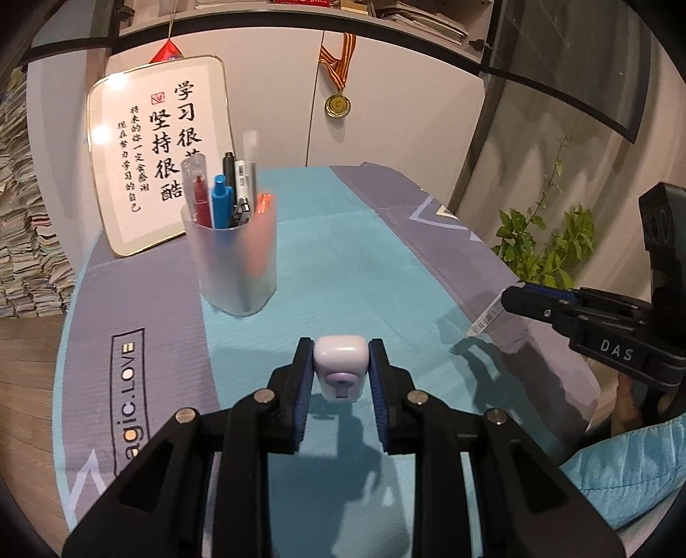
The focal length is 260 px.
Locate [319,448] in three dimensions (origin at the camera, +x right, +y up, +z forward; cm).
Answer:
(-1.7, -11.4, 15.1)

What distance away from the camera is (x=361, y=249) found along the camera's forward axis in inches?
12.36

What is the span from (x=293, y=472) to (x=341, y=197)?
36.9 centimetres

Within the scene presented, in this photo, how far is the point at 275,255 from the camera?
0.226m

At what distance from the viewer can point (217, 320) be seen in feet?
0.698

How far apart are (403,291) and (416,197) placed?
0.809ft

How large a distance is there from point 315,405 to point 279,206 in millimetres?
275

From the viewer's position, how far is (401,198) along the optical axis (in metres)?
0.433

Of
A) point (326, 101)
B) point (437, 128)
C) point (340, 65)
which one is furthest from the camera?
point (437, 128)

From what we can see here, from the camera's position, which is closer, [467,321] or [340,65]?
[467,321]

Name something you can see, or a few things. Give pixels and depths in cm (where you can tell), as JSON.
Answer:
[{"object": "frosted pen cup", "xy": [234, 262], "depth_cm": 17.7}, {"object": "thin clear ruler", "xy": [487, 317]}, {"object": "potted plant", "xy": [561, 255], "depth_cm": 50.5}, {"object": "table", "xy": [343, 266], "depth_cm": 28.8}, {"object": "framed calligraphy board", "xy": [161, 150], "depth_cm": 23.1}]

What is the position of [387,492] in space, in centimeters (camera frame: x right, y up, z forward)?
(2.9, -14.2, 13.2)

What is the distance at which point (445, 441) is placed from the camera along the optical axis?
5.5 cm

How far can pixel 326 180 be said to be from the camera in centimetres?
43.9

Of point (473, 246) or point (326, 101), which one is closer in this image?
point (473, 246)

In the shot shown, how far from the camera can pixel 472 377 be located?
0.207 meters

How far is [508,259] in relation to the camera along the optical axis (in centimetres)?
49.2

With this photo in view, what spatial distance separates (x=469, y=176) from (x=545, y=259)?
445 mm
